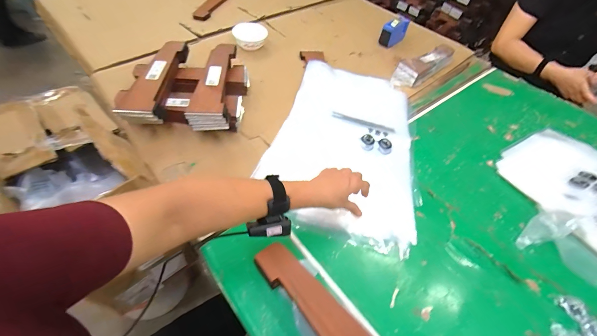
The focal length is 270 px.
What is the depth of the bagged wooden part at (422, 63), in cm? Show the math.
Opposite edges: (390, 80), (453, 55)
Physical size ~ 23.2 cm
Size in the image = sqrt((453 - 390)**2 + (80 - 55)**2) = 68 px
Depth = focal length * physical size / size in the image = 270 * 23.2 / 68 = 92.1 cm
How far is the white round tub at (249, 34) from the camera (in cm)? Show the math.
Opposite edges: (231, 33), (268, 33)
Physical size ~ 12.7 cm
Size in the image = 268 - 231 = 37 px
Depth = focal length * physical size / size in the image = 270 * 12.7 / 37 = 92.7 cm
